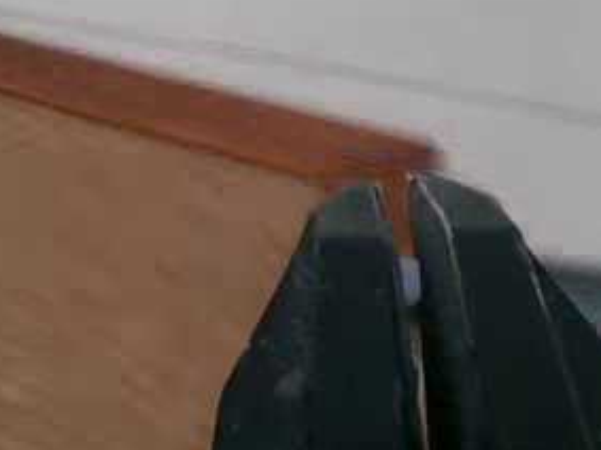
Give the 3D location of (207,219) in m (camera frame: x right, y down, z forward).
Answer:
(-0.019, -0.001, 0.175)

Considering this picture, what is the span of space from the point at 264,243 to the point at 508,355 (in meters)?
0.106

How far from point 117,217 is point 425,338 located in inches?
4.37

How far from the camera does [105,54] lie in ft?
0.730

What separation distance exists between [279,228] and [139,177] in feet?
0.112

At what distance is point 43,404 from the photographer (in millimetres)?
150

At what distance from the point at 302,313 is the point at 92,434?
0.086 metres

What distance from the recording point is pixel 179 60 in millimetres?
221

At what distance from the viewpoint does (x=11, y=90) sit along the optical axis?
0.200m

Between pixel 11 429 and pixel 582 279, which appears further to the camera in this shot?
pixel 582 279

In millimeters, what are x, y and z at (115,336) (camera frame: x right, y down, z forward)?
(-34, 20, 158)

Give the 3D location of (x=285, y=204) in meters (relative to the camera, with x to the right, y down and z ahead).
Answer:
(-0.003, -0.004, 0.177)

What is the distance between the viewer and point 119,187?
18.1 cm

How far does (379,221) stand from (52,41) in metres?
0.171

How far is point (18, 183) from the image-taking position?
0.182 meters

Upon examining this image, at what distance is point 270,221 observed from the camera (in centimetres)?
17.4

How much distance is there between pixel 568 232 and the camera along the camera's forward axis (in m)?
0.181

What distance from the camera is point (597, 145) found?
199mm

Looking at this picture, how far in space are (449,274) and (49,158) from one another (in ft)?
0.432

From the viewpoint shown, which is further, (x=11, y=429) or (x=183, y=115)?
(x=183, y=115)

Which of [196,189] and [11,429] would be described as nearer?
[11,429]
